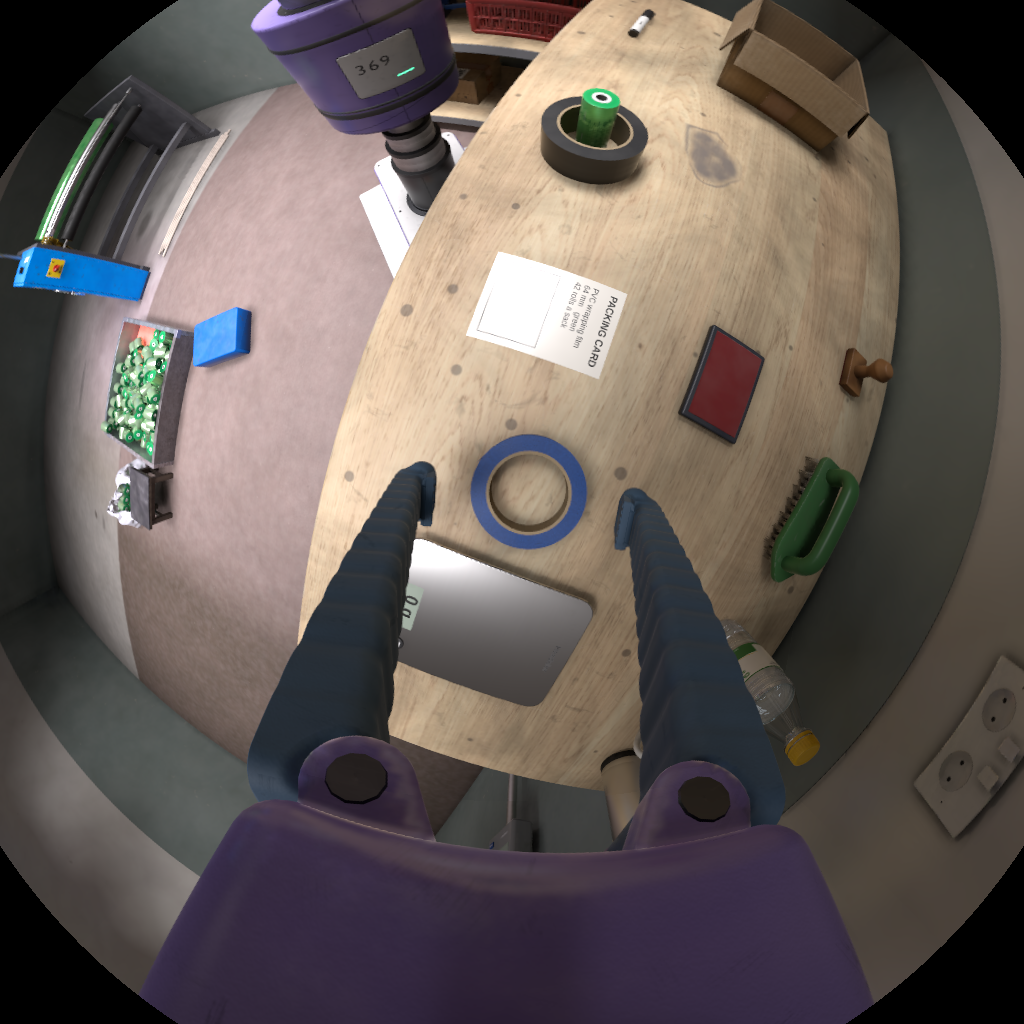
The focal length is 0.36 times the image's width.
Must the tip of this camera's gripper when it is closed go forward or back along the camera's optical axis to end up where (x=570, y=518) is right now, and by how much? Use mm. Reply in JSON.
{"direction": "forward", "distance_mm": 52}

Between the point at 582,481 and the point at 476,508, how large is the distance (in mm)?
105

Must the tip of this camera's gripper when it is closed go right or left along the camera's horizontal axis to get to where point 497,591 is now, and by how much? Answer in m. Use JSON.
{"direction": "left", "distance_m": 0.028}

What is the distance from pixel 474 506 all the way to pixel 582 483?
10.6 cm

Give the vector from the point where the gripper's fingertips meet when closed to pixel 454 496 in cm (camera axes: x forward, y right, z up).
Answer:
(7.7, -7.2, 0.8)

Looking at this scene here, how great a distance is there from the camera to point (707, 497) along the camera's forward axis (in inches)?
14.50

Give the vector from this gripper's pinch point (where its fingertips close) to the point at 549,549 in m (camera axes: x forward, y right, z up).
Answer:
(0.087, 0.028, -0.048)

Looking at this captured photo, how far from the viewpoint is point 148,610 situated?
158.7 cm

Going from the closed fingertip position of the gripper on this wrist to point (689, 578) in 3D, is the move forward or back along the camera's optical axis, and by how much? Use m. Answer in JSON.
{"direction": "back", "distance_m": 0.165}

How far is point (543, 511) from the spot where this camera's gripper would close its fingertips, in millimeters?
80

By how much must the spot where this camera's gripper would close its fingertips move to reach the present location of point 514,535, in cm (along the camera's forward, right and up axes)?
(5.9, -1.0, -3.1)

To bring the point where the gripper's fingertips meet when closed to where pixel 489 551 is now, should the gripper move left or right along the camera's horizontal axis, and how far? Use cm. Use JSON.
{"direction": "left", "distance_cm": 3.6}

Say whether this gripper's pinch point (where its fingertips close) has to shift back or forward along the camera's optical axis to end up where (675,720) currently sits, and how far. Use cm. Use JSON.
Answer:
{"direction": "back", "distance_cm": 23.6}

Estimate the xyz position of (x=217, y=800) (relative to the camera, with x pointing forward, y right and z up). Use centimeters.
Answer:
(146.4, -215.4, -211.0)

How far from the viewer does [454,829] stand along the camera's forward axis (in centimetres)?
158.1

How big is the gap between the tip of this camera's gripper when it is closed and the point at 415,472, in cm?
9.3

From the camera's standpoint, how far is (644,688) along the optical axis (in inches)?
4.16

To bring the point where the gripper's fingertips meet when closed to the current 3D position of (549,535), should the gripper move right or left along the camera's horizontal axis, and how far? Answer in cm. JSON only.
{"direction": "right", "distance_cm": 2.5}

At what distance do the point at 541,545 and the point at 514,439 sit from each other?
0.107 m

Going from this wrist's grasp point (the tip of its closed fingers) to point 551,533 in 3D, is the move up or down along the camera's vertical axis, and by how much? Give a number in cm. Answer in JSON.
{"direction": "down", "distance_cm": 2.9}
